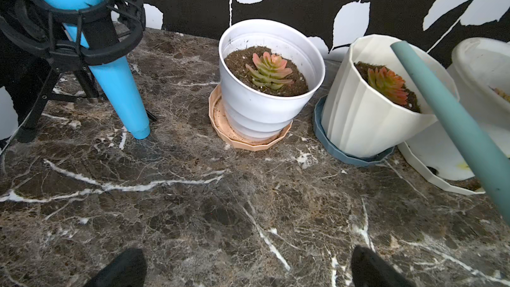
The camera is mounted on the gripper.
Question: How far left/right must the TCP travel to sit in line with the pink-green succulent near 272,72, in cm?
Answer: 3.2 right

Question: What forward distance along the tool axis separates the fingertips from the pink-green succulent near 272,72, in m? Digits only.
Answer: 0.211

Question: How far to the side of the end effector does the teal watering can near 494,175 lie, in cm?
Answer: 17.1 right

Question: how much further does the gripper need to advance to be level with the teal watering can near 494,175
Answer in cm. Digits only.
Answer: 5.7

